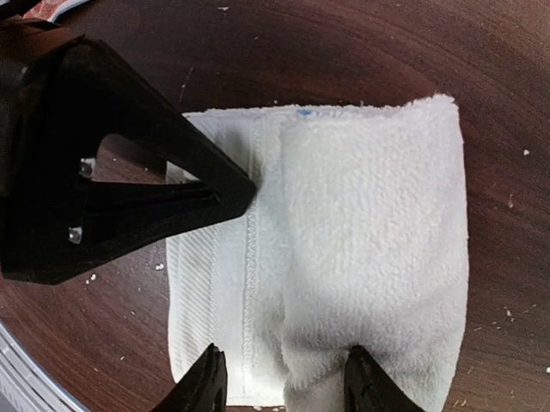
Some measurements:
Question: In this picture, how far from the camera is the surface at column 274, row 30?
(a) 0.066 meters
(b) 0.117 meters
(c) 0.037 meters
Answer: b

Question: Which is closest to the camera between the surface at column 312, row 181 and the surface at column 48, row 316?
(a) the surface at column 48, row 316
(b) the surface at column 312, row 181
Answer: b

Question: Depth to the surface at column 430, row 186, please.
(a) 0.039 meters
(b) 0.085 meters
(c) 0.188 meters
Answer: b

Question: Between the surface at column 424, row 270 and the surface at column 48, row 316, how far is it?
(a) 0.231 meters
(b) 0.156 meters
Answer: a

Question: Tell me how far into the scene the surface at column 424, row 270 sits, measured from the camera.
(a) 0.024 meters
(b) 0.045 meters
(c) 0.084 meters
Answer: c

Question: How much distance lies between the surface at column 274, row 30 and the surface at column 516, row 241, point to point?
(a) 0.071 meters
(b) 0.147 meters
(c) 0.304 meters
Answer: b

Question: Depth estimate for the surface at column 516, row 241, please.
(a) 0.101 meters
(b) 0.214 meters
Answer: a

